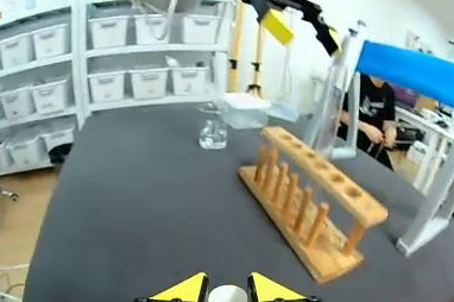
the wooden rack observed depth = 10.6 in.
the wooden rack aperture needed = 4.1 in.
